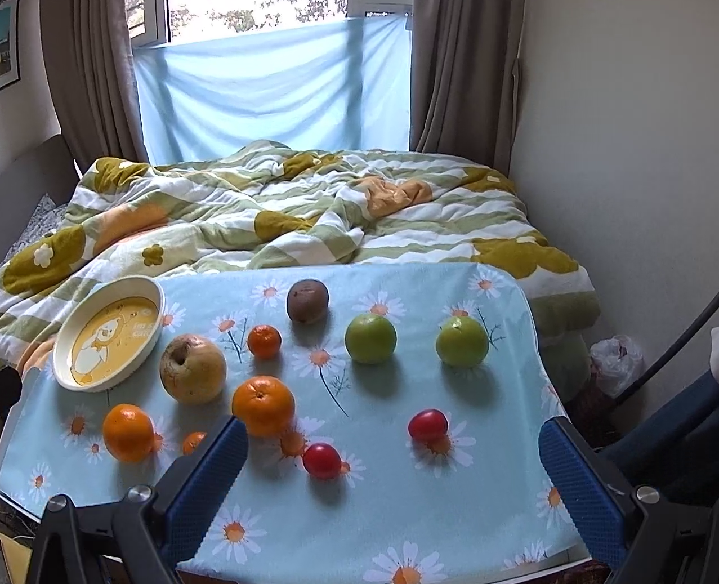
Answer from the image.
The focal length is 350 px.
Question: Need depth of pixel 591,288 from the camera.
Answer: That's 562 mm.

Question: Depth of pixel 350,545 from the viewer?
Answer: Estimated at 222 mm.

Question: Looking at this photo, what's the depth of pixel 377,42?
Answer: Roughly 1246 mm.

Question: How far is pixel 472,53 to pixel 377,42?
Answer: I get 417 mm.

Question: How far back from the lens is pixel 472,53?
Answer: Estimated at 1122 mm.

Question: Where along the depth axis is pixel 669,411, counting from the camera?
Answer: Its depth is about 264 mm.

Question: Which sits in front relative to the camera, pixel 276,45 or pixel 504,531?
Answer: pixel 504,531

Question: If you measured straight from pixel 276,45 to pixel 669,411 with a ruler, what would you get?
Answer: I get 1749 mm.

